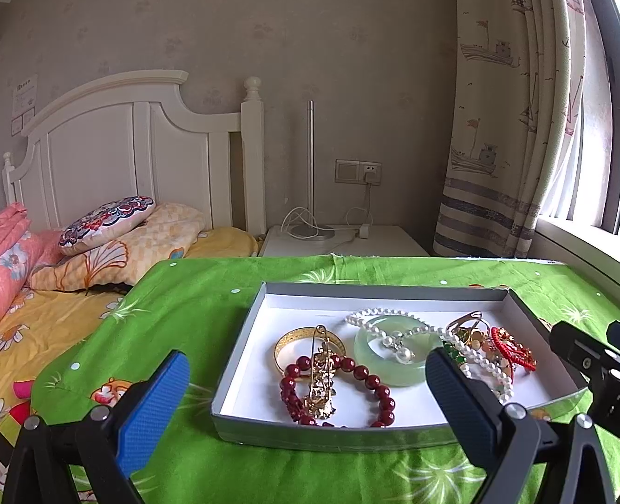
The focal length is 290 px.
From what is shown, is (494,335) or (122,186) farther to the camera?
(122,186)

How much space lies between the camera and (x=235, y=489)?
0.391ft

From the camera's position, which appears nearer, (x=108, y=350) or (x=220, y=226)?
(x=108, y=350)

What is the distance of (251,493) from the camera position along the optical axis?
11.8cm

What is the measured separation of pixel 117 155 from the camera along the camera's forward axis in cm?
92.4

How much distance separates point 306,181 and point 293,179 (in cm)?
4.9

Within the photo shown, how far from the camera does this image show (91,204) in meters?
0.99

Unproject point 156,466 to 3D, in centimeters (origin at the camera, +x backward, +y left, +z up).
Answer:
(-12.2, 9.7, -13.2)

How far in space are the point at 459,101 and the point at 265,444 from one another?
98.2cm

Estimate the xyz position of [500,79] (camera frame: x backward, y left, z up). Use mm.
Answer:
(-593, -562, 525)

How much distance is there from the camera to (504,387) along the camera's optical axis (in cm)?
16.8

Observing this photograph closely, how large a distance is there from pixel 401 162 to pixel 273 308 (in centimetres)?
92.1

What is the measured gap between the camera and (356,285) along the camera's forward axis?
294mm

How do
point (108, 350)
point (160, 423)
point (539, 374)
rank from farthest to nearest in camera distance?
1. point (108, 350)
2. point (539, 374)
3. point (160, 423)

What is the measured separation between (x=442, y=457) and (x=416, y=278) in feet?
0.86

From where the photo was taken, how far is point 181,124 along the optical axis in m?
0.91

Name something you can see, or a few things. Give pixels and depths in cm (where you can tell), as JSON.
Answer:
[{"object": "red cord bracelet", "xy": [513, 350]}, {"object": "shallow grey box", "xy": [332, 437], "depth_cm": 13.9}, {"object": "curtain", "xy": [508, 129], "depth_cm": 62.6}, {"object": "dark red bead bracelet", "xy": [373, 384]}, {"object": "green cartoon-print cloth", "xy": [309, 500], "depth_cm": 11.6}, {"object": "pearl strand", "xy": [485, 366]}]

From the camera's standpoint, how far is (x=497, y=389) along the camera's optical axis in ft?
0.58
